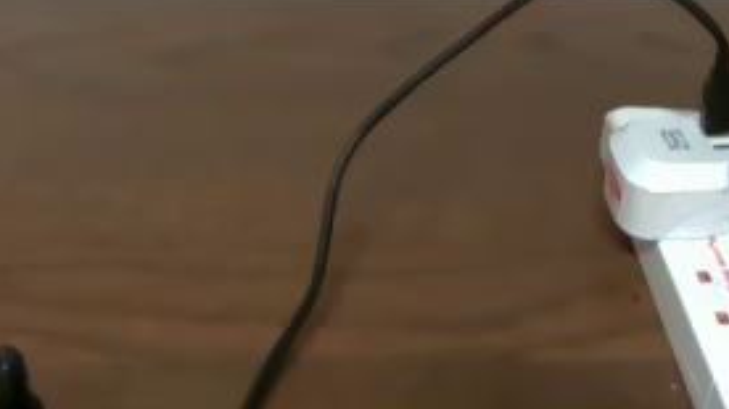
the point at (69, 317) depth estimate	354 mm
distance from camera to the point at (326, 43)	539 mm
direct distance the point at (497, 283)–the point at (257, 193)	125 mm
